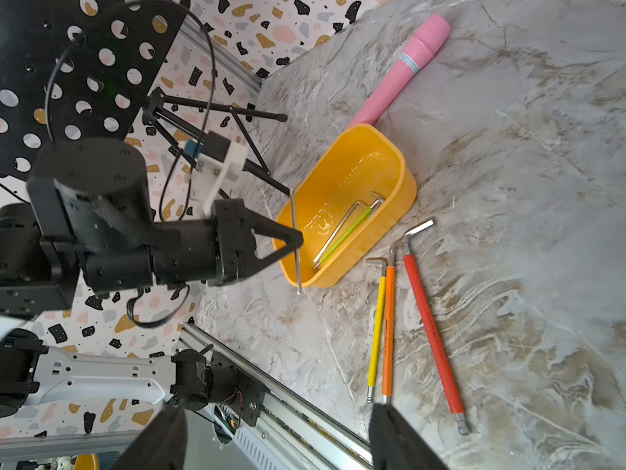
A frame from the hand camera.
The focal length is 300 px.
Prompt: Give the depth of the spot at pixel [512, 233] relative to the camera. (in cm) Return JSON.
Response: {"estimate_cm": 35.9}

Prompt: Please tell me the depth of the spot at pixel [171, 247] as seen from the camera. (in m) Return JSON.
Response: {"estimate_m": 0.247}

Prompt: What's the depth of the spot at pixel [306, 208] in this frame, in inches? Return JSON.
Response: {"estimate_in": 22.4}

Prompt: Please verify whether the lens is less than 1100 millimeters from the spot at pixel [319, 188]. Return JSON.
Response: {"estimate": true}

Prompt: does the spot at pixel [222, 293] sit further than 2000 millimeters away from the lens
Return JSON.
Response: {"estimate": false}

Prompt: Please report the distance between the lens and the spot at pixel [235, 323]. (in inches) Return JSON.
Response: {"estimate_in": 26.2}

